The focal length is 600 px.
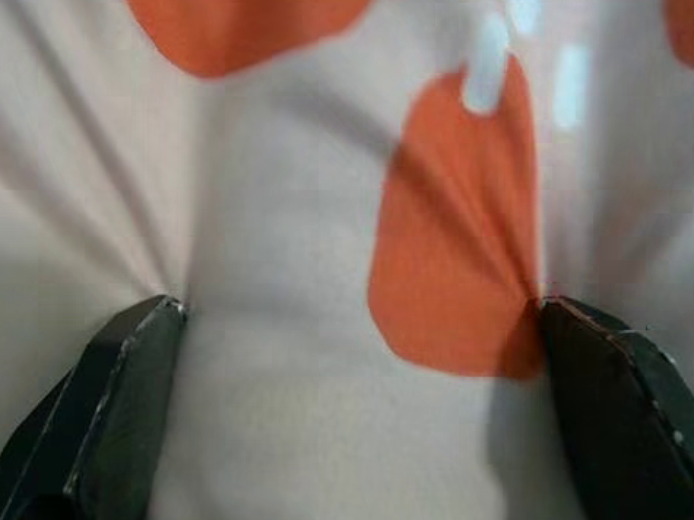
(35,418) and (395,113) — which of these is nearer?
(35,418)

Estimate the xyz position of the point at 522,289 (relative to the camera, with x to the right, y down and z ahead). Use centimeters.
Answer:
(3.1, 0.5, 10.5)

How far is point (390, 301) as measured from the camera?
100 mm

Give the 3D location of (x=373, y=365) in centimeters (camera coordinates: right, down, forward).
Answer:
(0.4, 1.7, 9.7)

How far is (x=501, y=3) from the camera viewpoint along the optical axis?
10.7 cm

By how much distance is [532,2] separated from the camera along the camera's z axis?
11.0 cm

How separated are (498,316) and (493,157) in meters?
0.029

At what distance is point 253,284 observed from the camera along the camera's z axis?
102 millimetres

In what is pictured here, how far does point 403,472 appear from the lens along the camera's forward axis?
91 mm

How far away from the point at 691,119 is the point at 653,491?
69mm

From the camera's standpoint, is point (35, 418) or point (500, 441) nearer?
point (35, 418)

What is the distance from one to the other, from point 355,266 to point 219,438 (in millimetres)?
36

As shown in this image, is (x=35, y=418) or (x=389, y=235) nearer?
(x=35, y=418)

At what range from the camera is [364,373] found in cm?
9.6

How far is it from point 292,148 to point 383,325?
0.036 metres

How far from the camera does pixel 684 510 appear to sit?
0.069m

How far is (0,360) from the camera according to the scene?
0.095 m

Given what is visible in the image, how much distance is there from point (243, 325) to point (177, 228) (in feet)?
0.078

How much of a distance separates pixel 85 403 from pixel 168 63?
0.220ft

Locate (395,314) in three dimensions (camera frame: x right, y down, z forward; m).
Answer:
(0.008, 0.009, 0.100)

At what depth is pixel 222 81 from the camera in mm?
112
